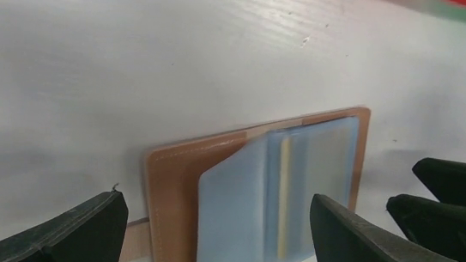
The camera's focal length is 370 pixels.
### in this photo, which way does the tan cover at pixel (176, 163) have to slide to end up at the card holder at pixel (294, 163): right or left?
right

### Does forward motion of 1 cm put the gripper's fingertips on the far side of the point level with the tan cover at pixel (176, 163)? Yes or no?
no

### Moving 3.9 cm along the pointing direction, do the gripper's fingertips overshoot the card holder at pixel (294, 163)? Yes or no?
no

